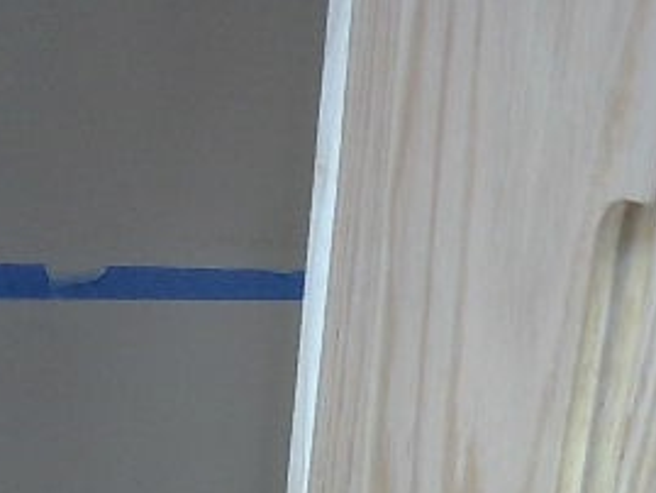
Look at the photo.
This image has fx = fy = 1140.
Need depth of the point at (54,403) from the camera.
33.6 cm
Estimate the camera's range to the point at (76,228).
32.9 cm
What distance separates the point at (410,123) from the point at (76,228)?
9.9 cm
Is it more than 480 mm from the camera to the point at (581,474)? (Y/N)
N
